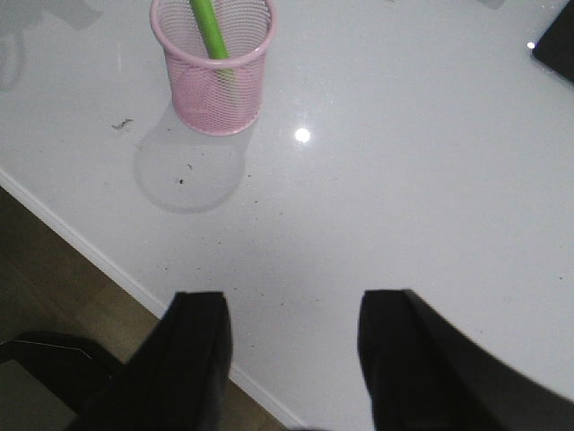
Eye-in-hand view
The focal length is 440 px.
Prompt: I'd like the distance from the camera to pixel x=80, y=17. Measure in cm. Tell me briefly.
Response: I'd say 42.9 cm.

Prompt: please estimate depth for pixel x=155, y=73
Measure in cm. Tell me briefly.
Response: Close to 41.6 cm.

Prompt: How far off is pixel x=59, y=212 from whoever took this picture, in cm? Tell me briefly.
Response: Close to 35.4 cm.

